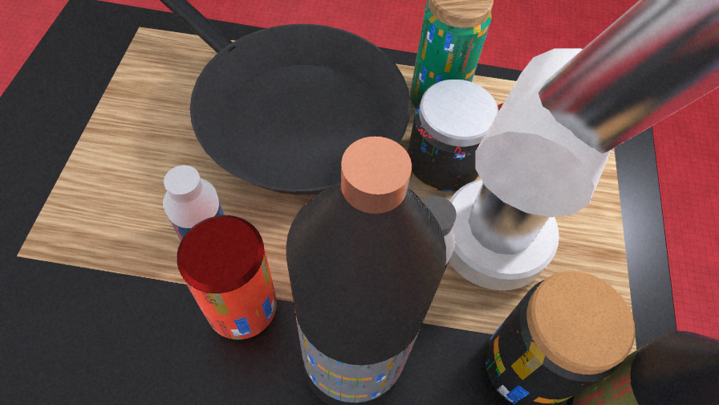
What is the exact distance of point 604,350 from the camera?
0.376 meters

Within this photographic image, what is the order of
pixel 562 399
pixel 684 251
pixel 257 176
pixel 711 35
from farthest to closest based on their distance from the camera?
1. pixel 684 251
2. pixel 257 176
3. pixel 562 399
4. pixel 711 35

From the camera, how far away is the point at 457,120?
0.527m

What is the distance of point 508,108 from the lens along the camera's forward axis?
0.396 m

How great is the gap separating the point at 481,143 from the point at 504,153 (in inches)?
0.70

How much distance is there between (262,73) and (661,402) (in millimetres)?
531

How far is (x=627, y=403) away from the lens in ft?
1.255

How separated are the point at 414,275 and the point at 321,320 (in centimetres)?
5.8

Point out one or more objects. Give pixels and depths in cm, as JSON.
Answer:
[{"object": "bottle", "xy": [188, 198], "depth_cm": 46.6}, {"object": "jar", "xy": [449, 133], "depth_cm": 51.8}, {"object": "pan", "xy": [291, 101], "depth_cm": 64.8}]

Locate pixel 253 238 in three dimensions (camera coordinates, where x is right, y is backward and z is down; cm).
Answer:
(-8.2, -42.1, 2.8)

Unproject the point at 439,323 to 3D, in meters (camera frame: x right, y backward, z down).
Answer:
(0.076, -0.519, 0.115)

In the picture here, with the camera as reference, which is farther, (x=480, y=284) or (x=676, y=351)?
(x=480, y=284)

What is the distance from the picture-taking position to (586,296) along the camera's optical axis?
0.397m

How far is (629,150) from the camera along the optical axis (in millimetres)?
638

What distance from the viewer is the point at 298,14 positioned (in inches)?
76.04

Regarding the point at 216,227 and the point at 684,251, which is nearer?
the point at 216,227

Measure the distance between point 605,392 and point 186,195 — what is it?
36.8 cm

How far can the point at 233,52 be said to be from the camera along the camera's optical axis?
2.096 ft
